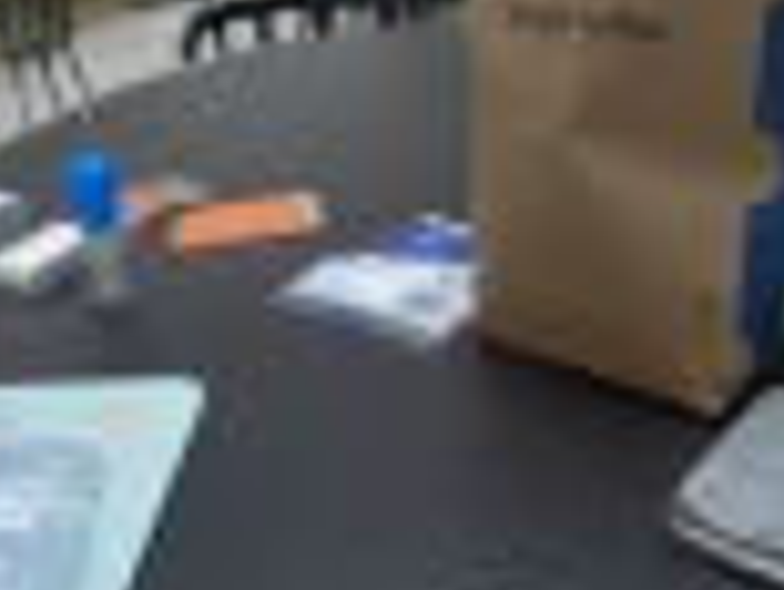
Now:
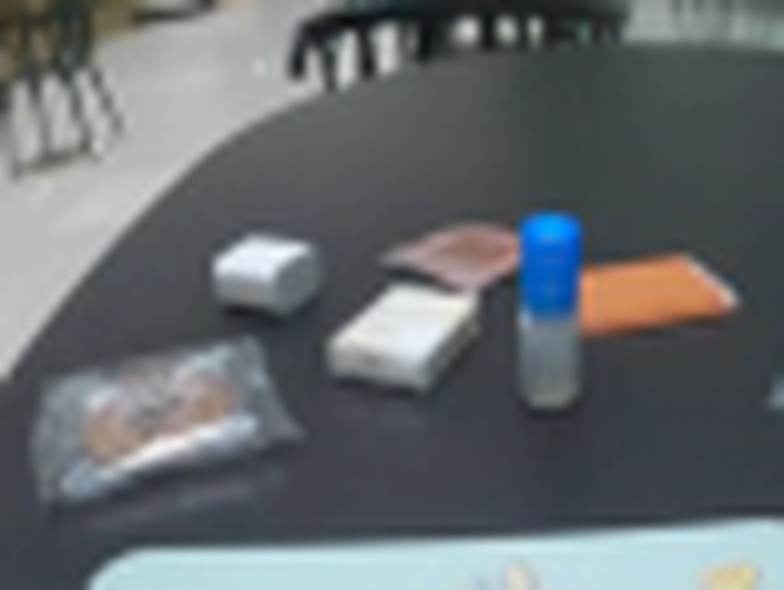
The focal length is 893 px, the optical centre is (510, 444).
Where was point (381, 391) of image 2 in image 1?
[15, 299]
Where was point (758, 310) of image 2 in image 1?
[338, 229]
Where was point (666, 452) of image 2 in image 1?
[152, 332]
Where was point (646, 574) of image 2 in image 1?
[64, 409]
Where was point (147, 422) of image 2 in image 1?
out of view
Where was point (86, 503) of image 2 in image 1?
out of view
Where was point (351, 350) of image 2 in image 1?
out of view
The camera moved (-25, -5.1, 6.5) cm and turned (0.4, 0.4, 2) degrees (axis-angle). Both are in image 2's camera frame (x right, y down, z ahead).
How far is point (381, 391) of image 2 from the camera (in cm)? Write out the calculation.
Match in image 1: (15, 299)
Lens distortion: too large to triangulate
Estimated depth ≈ 40.6 cm
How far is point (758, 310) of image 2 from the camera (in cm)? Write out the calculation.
Match in image 1: (338, 229)
Lens distortion: too large to triangulate
Estimated depth ≈ 46.7 cm
